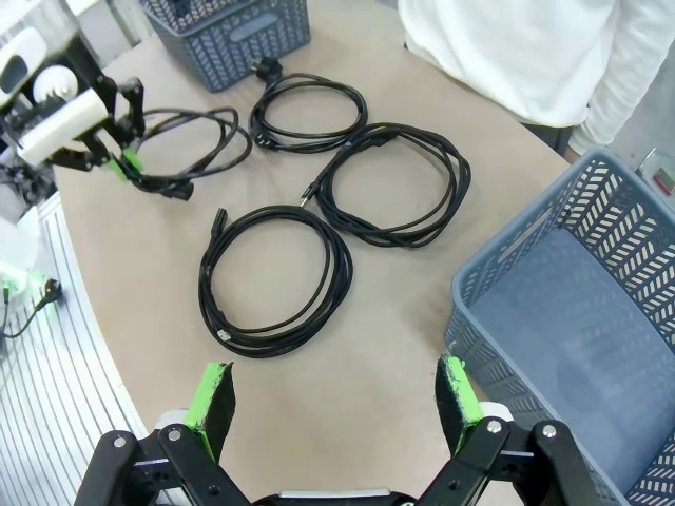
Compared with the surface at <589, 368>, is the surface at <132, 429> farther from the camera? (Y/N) Y
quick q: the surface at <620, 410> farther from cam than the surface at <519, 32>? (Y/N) N
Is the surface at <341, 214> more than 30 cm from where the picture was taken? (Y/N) Y
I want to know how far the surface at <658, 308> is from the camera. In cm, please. 30.5 cm
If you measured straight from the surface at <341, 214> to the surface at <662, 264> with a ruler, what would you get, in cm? 35.0 cm
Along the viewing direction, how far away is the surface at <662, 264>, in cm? 27.8 cm
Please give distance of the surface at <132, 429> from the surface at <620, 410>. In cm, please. 64.7 cm
